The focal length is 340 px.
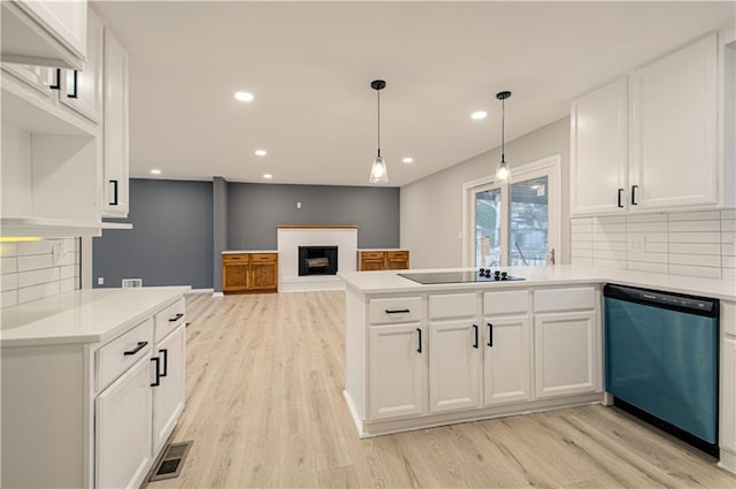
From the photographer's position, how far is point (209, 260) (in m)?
7.32

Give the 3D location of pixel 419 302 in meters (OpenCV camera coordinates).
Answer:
(0.31, 0.35, 2.09)

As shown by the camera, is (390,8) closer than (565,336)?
Yes

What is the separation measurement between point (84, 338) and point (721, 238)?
3.37m

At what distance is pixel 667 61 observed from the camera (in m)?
2.22

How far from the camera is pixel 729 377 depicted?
1726mm

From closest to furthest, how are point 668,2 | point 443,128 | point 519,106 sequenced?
point 668,2
point 519,106
point 443,128

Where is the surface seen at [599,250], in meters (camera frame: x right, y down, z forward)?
(2.04, 0.05, 3.00)

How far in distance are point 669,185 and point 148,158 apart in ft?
20.2

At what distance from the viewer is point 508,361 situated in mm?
2254

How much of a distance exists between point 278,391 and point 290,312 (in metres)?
2.86

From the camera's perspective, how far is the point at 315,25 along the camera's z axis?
191 centimetres

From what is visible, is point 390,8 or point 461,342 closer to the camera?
point 390,8

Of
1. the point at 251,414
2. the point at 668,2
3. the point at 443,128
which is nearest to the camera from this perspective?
the point at 668,2

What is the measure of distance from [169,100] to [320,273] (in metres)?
5.14

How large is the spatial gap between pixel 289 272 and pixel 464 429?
588cm

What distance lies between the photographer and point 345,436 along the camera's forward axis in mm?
2068

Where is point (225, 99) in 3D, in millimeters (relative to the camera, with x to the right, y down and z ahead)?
(-1231, -1256, 2957)

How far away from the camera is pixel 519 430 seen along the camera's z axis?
6.95 feet

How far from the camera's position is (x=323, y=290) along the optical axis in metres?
7.59

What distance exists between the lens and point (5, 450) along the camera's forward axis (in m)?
1.11

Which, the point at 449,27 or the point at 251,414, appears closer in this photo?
the point at 449,27

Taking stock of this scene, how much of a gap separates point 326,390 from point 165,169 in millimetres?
5312
